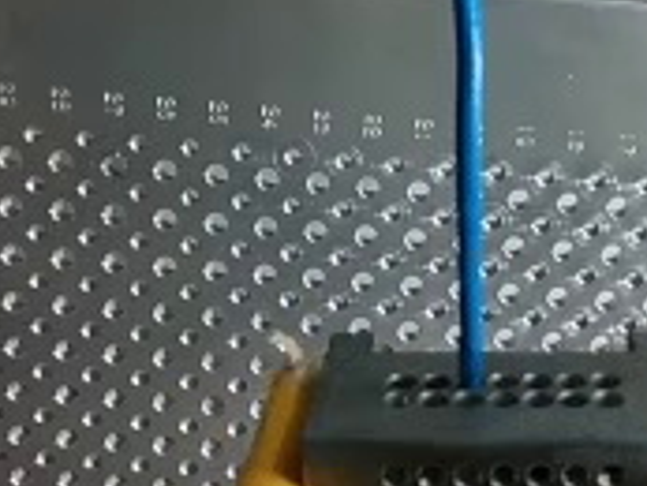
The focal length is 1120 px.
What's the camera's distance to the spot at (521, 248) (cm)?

45.0

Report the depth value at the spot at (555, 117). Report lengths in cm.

43.0

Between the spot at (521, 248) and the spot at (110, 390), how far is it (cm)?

18.3

